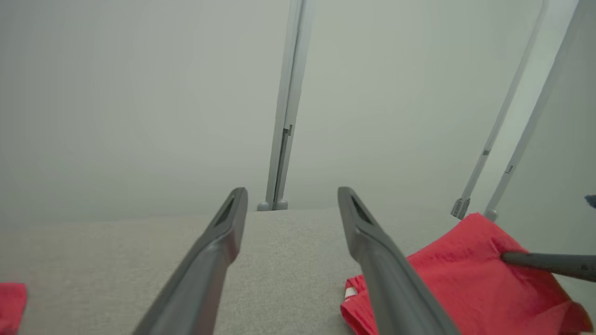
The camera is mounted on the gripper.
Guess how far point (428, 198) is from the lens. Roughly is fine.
106 cm.
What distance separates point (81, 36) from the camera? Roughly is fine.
45 cm.
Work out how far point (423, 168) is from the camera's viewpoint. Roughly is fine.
98 cm.
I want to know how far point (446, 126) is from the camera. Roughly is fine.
93 cm.
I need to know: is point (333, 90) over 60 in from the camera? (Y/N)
N.
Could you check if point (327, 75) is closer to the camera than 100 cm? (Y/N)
Y.
